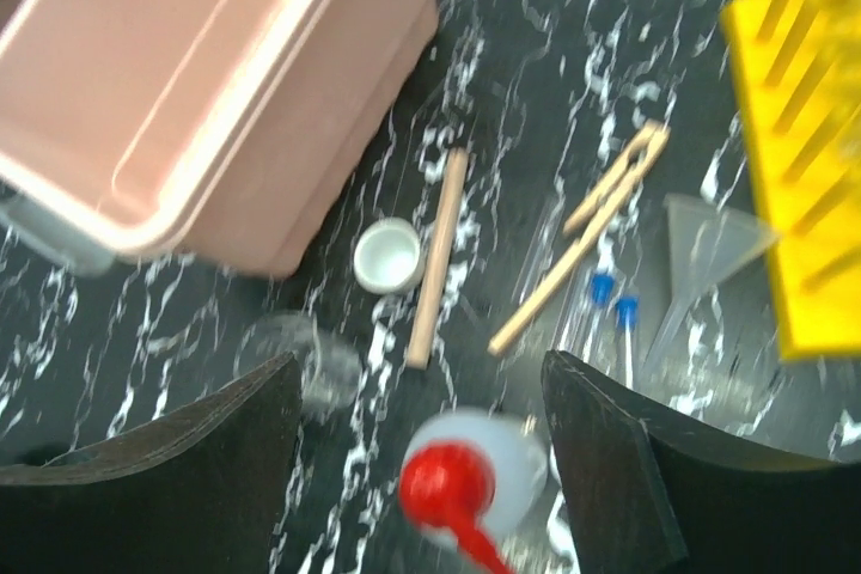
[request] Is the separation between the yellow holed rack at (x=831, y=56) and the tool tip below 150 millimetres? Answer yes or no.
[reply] no
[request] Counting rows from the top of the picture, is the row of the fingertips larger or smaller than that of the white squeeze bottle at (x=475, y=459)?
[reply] The row number is smaller for the fingertips.
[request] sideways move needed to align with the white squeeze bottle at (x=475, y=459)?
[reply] 2.5 centimetres to the right, more or less.
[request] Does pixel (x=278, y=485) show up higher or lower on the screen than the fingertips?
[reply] In the 2D image, pixel (x=278, y=485) appears lower than the fingertips.
